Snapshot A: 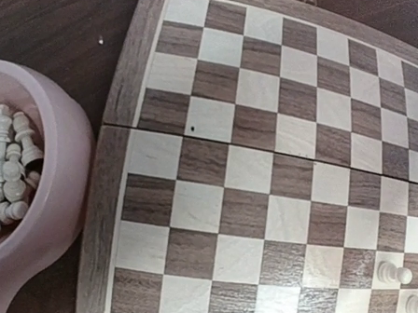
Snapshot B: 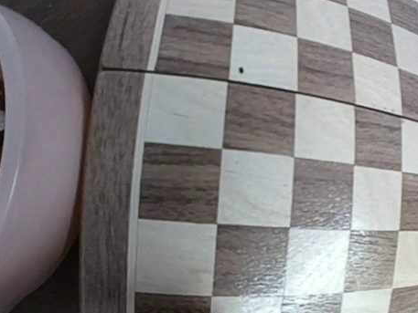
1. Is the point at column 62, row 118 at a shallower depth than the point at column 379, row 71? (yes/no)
Yes
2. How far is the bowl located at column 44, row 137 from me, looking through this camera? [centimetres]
9.9 cm
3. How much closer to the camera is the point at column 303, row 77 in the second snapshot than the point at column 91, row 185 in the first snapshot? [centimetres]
5.6 cm
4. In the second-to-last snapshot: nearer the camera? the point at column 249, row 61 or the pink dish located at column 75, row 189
The pink dish located at column 75, row 189
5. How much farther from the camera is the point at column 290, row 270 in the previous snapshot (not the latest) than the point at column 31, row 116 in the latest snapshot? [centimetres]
10.0 cm
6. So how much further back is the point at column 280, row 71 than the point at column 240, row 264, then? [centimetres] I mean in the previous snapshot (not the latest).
3.6 cm
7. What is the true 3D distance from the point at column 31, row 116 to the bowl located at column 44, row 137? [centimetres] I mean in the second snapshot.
0.9 cm
